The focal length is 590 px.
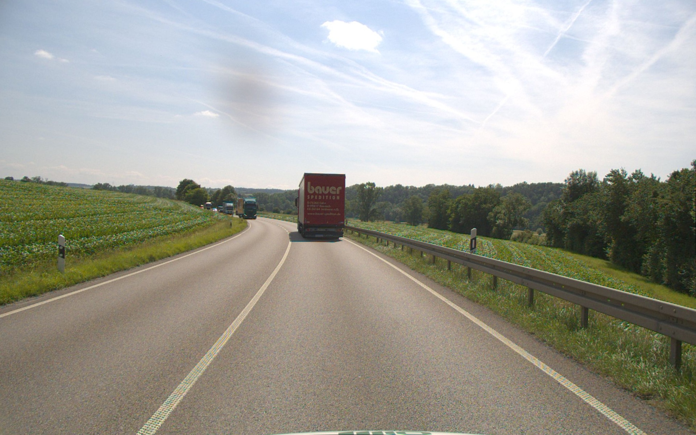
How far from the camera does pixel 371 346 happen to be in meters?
6.88

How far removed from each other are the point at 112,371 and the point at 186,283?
24.1ft

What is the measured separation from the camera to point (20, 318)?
28.4ft

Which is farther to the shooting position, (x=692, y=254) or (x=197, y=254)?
(x=692, y=254)

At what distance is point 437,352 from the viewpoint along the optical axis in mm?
6681

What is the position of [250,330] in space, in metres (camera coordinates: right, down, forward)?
(-1.38, 1.48, 7.82)

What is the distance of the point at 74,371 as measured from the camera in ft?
19.0

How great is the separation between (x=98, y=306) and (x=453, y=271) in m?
8.15

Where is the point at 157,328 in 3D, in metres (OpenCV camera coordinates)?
(-2.63, 1.47, 7.86)

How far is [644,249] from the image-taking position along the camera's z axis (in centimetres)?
5960

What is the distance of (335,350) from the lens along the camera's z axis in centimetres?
668

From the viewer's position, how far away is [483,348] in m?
6.90

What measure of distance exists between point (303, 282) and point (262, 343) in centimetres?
625

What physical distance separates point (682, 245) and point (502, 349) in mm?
44470

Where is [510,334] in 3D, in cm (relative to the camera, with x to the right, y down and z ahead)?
(210, 154, 786)

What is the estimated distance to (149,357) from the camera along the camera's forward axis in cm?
630

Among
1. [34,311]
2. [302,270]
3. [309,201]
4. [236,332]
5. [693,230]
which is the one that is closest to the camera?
[236,332]

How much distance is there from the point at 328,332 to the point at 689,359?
4.13 m

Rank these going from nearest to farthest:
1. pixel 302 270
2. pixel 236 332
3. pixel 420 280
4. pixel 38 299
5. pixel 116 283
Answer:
1. pixel 236 332
2. pixel 38 299
3. pixel 116 283
4. pixel 420 280
5. pixel 302 270

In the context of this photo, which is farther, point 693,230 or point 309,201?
point 693,230

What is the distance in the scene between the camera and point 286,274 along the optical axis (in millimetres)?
15021

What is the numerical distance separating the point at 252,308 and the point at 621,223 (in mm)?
62902

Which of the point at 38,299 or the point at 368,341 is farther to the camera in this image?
the point at 38,299
